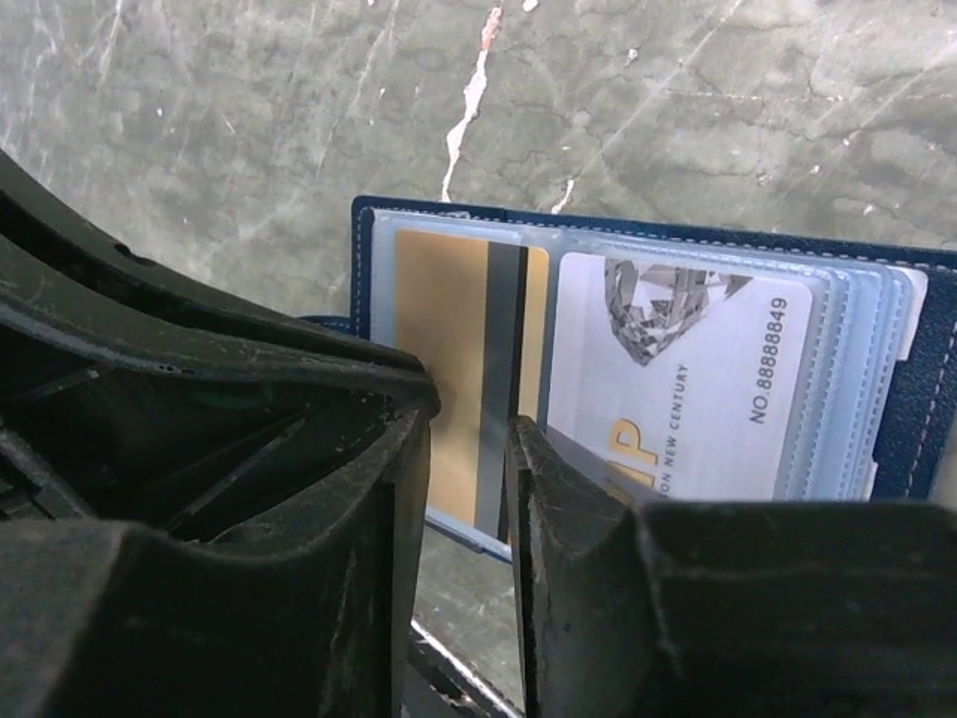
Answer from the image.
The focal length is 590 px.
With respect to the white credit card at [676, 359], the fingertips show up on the left side of the frame.
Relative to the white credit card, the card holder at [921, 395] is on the right in the image.
